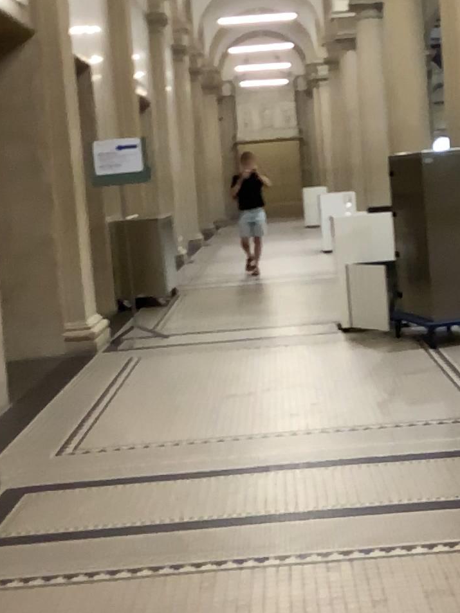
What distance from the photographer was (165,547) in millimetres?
4019

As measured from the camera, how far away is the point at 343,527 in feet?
13.2

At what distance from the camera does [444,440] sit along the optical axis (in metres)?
4.93

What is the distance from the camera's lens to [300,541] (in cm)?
392

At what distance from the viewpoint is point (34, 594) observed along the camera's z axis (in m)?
3.70
